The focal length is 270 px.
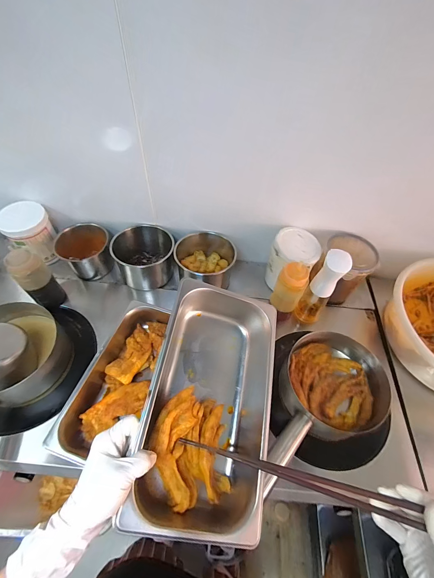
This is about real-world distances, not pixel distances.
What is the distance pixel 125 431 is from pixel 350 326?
2.163 feet

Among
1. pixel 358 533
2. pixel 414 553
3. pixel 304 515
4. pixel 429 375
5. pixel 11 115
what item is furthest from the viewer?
pixel 304 515

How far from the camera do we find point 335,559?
900mm

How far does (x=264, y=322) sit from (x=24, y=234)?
0.63 m

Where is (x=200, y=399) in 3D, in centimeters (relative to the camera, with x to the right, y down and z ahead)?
(-2.5, 17.0, 42.1)

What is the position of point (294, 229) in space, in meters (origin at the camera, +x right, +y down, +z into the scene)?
(0.193, -0.148, 0.684)

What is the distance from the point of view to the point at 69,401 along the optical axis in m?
0.51

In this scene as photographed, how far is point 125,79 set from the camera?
95.5cm

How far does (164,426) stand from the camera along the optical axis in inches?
14.10

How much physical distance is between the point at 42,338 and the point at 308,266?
0.63m

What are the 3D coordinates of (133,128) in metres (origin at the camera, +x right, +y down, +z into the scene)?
(-0.295, -0.568, 0.964)

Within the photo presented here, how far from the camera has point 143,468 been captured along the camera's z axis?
1.011ft

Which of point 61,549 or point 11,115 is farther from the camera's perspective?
point 11,115

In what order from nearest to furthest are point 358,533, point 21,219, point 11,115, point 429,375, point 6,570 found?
point 6,570
point 429,375
point 21,219
point 358,533
point 11,115

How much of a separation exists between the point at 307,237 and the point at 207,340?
15.31 inches

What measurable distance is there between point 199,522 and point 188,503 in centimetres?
2.9

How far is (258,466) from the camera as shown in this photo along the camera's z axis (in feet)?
1.21

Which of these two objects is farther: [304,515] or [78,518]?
[304,515]

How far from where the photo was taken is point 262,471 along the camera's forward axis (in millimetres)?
366

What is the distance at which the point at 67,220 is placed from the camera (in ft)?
2.54

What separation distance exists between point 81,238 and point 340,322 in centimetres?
77.1

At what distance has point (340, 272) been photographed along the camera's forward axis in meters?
0.55

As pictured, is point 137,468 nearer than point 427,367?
Yes
